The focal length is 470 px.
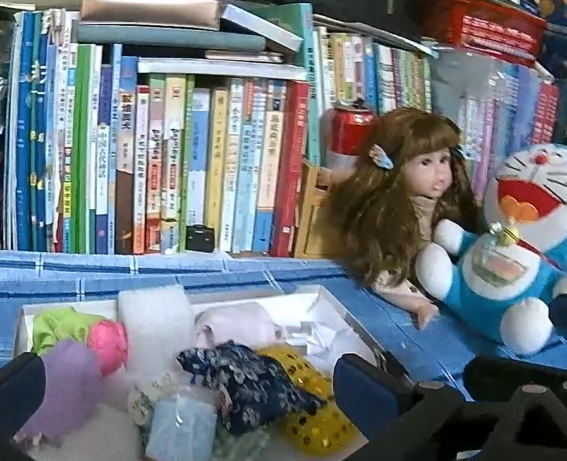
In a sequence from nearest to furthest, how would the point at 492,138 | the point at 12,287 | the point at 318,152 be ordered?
the point at 12,287
the point at 318,152
the point at 492,138

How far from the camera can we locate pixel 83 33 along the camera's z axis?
442 mm

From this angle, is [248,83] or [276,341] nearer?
[276,341]

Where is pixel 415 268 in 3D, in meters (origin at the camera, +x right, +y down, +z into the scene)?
(0.156, 0.043, 0.538)

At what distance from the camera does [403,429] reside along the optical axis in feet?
0.262

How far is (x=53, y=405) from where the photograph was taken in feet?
0.783

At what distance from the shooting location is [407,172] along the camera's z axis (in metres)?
0.539

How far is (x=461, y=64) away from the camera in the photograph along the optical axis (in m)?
0.617

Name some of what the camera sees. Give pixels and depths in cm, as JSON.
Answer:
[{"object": "soft pouches", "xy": [248, 382], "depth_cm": 28.6}, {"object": "white tray", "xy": [346, 315], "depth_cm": 44.6}]

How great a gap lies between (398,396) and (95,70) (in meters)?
0.476

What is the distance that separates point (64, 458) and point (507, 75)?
0.772 metres

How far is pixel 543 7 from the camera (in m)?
0.736

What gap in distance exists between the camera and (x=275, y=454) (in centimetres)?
29.7

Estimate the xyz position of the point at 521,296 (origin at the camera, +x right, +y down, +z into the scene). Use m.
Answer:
(0.251, 0.065, 0.444)

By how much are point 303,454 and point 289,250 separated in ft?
1.142

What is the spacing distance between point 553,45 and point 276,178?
61.8 cm

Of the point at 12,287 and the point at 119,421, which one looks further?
the point at 12,287

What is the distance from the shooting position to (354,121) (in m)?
0.579
